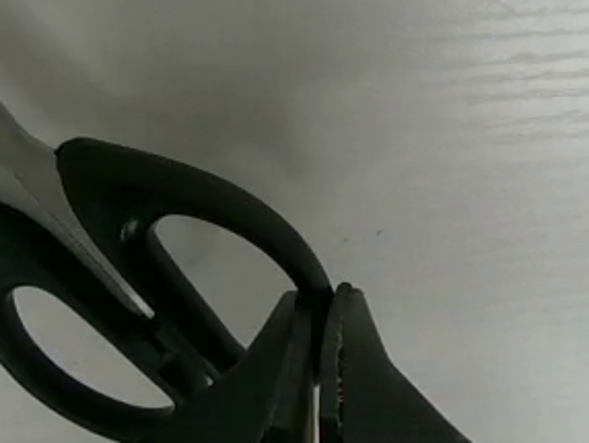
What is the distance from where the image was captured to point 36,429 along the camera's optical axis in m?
0.23

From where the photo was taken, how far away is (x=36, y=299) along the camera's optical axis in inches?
7.89

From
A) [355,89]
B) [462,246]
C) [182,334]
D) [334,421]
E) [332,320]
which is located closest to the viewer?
[334,421]

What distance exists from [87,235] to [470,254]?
9.4 cm

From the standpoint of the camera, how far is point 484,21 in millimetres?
159

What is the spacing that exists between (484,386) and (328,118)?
0.09 meters

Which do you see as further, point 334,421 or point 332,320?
point 332,320

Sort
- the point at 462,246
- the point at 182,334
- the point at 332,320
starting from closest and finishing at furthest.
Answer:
the point at 332,320, the point at 182,334, the point at 462,246

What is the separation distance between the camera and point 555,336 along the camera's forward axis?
0.682 ft

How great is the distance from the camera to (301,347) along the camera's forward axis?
0.376ft

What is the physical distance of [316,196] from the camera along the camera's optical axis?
184mm

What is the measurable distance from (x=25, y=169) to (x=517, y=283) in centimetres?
12.0

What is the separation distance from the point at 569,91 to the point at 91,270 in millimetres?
102

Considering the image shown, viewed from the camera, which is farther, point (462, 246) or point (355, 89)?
point (462, 246)

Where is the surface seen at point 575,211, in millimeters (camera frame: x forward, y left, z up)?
(185, -65, 2)

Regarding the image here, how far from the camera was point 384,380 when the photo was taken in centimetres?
9.8

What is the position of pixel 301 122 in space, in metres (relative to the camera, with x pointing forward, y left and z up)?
(0.174, -0.002, 0.021)

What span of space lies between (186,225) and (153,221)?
5.3 centimetres

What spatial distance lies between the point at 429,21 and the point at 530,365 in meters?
0.10

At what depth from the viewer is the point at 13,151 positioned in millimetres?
131

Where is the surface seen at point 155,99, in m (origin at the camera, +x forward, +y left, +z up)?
(0.172, 0.029, 0.025)

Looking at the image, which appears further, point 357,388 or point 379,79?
point 379,79

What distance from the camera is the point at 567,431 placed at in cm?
22.9
